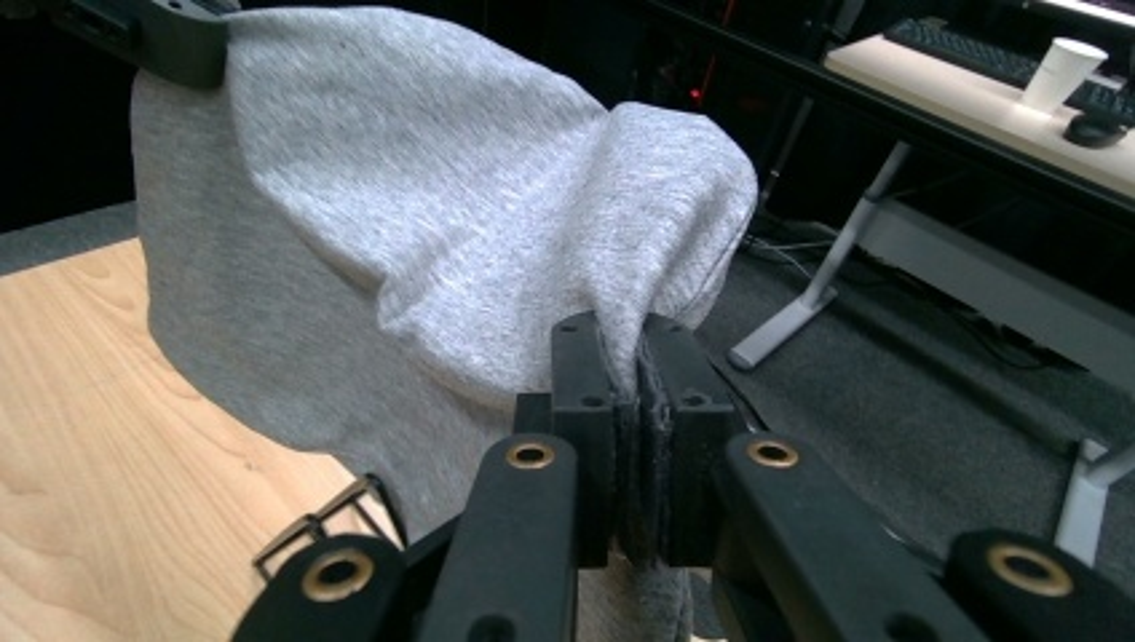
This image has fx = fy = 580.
Looking at the picture, what's the actual width of the white cup? [inches] 2.5
The cloth is how far from the camera? [inches] 6.8
